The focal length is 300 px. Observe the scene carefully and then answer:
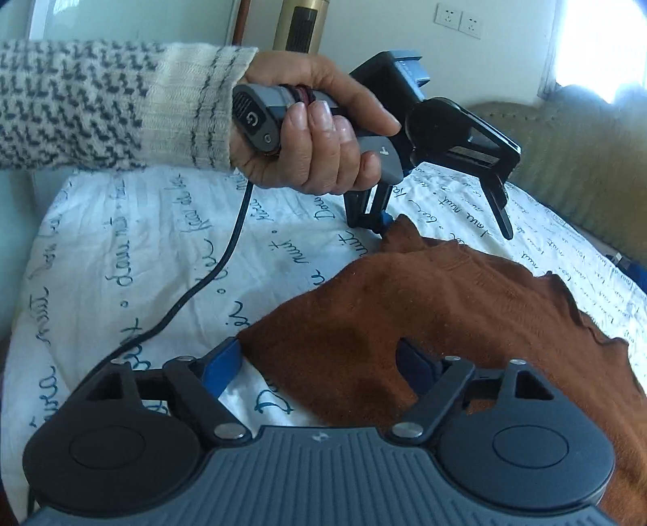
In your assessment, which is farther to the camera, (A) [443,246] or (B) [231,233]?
(A) [443,246]

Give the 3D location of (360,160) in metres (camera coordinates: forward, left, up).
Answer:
(0.180, -0.026, 0.069)

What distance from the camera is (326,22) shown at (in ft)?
2.508

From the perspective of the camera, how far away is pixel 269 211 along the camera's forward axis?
284 millimetres

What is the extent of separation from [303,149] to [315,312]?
0.090 meters

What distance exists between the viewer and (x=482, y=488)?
3.7 cm

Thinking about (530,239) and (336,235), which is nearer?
(336,235)

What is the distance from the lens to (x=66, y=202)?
0.211 m

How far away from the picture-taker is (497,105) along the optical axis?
78.1 cm

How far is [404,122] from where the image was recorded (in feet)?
0.651

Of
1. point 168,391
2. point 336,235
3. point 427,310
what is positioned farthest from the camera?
point 336,235

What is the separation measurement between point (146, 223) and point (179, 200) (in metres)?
0.047

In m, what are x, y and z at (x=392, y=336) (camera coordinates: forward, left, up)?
(0.170, -0.043, -0.038)

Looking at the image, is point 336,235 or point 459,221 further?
point 459,221

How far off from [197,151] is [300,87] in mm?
76

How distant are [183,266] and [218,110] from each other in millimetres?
107

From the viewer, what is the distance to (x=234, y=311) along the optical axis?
17.9cm

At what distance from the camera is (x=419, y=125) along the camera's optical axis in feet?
0.634

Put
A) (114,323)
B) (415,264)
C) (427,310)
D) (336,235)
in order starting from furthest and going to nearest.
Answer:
(336,235) > (415,264) > (427,310) > (114,323)

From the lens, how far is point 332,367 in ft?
0.496

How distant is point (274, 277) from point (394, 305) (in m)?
0.085

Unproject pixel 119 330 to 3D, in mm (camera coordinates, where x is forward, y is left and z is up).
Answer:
(141, 112, -33)

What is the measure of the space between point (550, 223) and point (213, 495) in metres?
0.690
